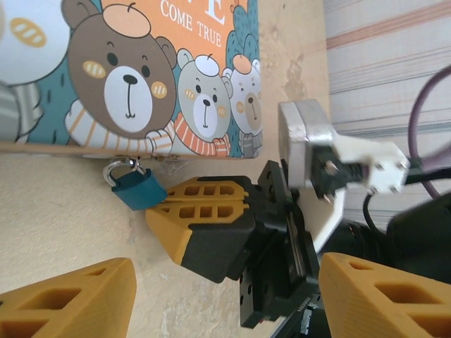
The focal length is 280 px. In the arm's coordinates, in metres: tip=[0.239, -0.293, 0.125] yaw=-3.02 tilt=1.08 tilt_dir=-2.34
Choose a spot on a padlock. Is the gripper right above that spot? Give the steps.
Padlock: at (139, 189)
Where the gripper would land: (68, 243)
Offset right in the image ≈ 0.021 m
Offset up in the image ≈ 0.031 m
Image right, in the arm's axes = (cos(yaw), sin(yaw)) = (cos(-3.02), sin(-3.02)) = (-0.993, -0.121)
Image up, in the arm's axes = (-sin(yaw), cos(yaw)) = (0.121, -0.993)
Move = offset right · image right + offset up · image up = 0.021 · (-0.993, -0.121) + 0.031 · (0.121, -0.993) = (-0.017, -0.033) m
New position = tip + move = (0.239, -0.293) + (-0.017, -0.033) = (0.222, -0.326) m
Length of the move = √((-0.017)² + (-0.033)²) = 0.037 m
Lined up (within 0.02 m)? 0.037 ≥ 0.02, so no
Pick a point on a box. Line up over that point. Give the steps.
Box: at (141, 70)
Where the gripper would land: (68, 243)
Offset right in the image ≈ -0.010 m, ignoring height (the point only appears right of the landing spot because of the viewpoint)
Offset up in the image ≈ 0.078 m
Image right, in the arm's axes = (cos(yaw), sin(yaw)) = (cos(-3.02), sin(-3.02)) = (-0.993, -0.121)
Image up, in the arm's axes = (-sin(yaw), cos(yaw)) = (0.121, -0.993)
Move = offset right · image right + offset up · image up = -0.010 · (-0.993, -0.121) + 0.078 · (0.121, -0.993) = (0.019, -0.076) m
New position = tip + move = (0.239, -0.293) + (0.019, -0.076) = (0.258, -0.369) m
Length of the move = √(0.019² + (-0.076)²) = 0.078 m
Lined up before the move (within 0.02 m)? 0.078 ≥ 0.02, so no
